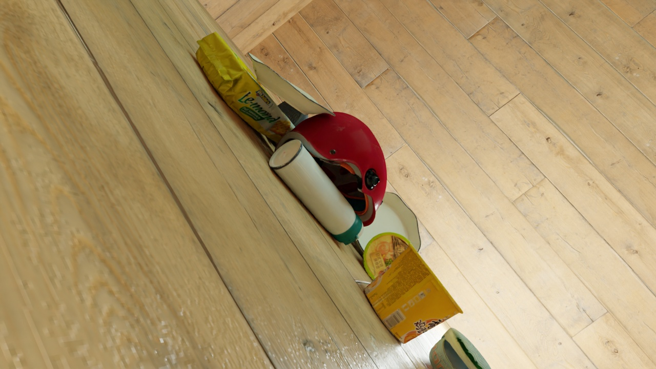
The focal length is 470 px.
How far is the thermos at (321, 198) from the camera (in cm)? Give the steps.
Opposite edges: (279, 147), (358, 236)
Physical span across the line of sight ≈ 21.4 cm
Span in pixels = √((358 − 279)² + (236 − 147)²) = 119 px
Depth = focal length × physical span / span in pixels = 470 × 21.4 / 119 = 84.5 cm
